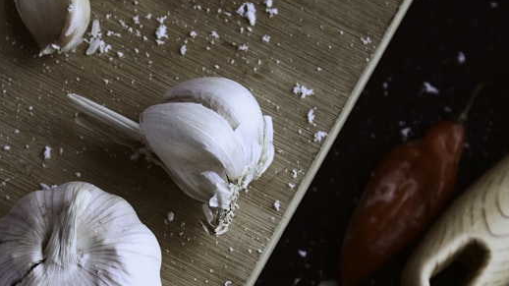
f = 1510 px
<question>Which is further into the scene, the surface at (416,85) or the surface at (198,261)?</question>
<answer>surface at (416,85)</answer>
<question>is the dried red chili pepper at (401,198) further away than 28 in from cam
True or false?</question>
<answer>False.</answer>
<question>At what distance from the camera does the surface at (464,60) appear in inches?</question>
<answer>20.9</answer>
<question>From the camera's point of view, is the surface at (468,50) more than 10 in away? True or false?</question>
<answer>True.</answer>
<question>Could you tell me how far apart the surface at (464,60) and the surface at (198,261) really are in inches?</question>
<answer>5.5</answer>
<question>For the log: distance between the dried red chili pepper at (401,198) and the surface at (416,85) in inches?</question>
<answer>1.8</answer>
